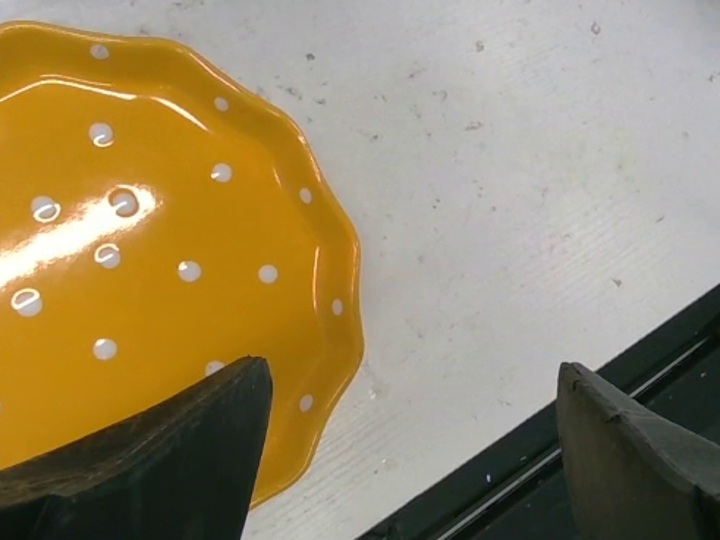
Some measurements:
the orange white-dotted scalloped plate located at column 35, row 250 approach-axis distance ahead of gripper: 7.4 cm
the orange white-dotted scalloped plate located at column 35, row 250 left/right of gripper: left
